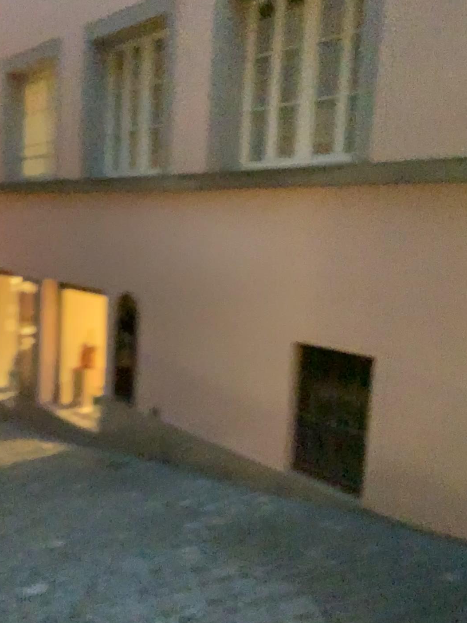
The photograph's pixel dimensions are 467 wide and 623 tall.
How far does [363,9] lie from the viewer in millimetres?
4641

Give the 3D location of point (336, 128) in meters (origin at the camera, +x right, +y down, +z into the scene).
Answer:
(0.71, -1.25, 4.92)

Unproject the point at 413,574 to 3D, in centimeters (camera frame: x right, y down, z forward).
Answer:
(88, 129, 344)

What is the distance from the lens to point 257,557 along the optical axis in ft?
12.3

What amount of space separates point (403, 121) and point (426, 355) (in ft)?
4.50

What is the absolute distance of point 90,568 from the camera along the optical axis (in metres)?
3.65

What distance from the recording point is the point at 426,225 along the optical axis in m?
4.10

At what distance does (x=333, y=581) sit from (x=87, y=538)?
1.53 meters

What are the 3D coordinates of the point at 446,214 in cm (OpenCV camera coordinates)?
(119, -54, 400)

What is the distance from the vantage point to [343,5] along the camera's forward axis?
15.9 feet

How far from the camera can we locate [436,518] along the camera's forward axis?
13.2 feet

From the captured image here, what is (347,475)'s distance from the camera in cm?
461

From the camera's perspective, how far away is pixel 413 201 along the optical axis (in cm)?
417

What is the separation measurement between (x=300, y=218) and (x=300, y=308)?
610mm

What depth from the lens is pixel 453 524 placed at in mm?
3920
